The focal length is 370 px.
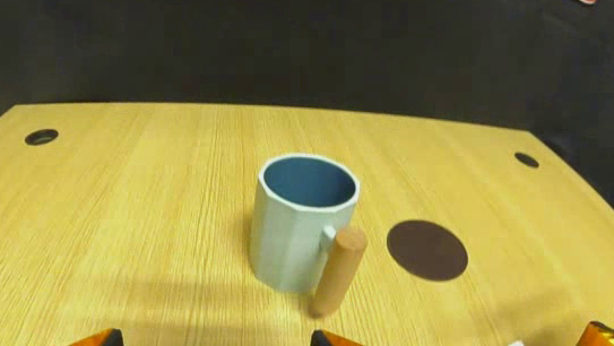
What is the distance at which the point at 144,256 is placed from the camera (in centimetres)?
29.6

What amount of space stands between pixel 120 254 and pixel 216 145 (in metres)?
0.25

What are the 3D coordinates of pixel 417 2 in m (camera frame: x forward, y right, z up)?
(0.538, 0.207, 0.323)

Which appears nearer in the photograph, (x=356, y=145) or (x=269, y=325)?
(x=269, y=325)

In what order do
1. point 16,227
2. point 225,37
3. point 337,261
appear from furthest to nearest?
point 225,37 → point 16,227 → point 337,261

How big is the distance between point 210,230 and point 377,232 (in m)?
0.18

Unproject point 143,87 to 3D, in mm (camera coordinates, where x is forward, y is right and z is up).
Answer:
(578, -283, 177)

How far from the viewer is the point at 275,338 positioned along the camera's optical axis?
9.77 inches

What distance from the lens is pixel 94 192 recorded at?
0.36 metres

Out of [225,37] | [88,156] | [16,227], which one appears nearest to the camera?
[16,227]

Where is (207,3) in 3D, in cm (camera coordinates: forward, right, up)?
(49.8, -14.0, 30.5)

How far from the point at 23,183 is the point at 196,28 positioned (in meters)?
0.38

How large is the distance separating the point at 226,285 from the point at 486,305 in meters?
0.26

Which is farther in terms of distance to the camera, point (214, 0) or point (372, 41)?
point (372, 41)

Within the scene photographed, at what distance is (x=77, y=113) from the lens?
1.747ft

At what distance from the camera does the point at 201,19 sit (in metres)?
0.52

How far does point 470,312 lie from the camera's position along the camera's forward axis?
297 millimetres

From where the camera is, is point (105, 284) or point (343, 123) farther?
point (343, 123)

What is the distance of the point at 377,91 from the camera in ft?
2.15

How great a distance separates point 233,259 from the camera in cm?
31.4

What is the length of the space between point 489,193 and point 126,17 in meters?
0.64

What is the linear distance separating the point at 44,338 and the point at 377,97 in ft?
2.13

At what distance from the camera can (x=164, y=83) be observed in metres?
0.58
